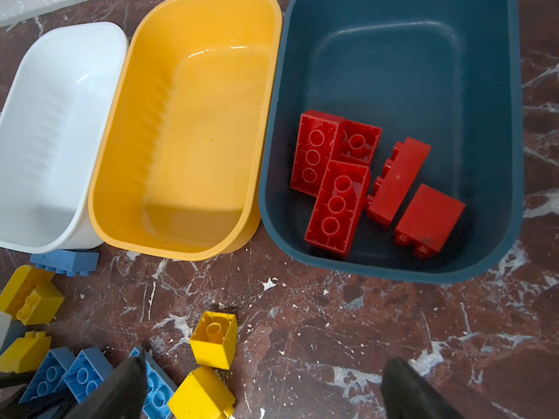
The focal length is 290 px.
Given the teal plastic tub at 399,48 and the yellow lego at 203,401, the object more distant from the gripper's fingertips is the teal plastic tub.
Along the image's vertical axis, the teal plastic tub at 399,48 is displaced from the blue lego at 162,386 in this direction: up.
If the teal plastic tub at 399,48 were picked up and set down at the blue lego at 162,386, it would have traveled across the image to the left.
